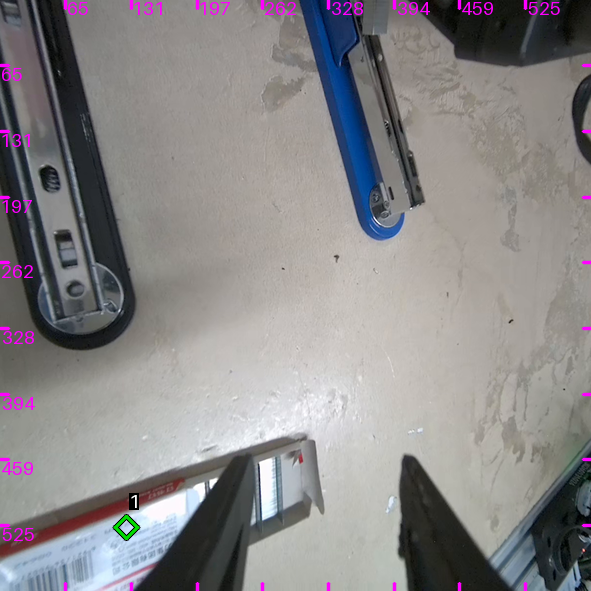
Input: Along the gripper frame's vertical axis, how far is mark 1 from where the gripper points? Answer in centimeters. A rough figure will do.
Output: 6 cm down
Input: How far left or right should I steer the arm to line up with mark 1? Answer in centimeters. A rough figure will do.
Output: 8 cm to the left
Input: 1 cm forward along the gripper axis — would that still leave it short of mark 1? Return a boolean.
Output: True
